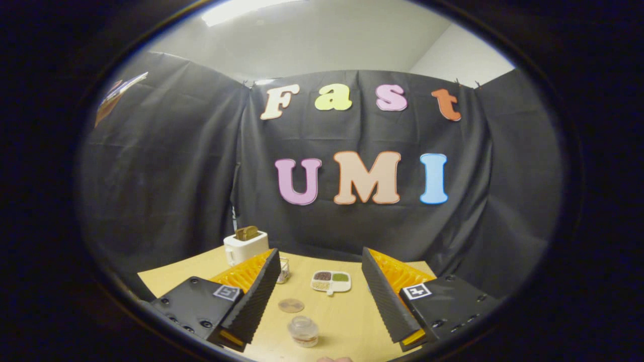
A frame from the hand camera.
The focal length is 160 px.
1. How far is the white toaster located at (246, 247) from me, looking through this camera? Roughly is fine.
About 580 mm.
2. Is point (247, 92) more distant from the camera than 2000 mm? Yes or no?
No.
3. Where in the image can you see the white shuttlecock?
I don't see any white shuttlecock in this image.
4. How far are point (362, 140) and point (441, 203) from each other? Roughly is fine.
About 588 mm.
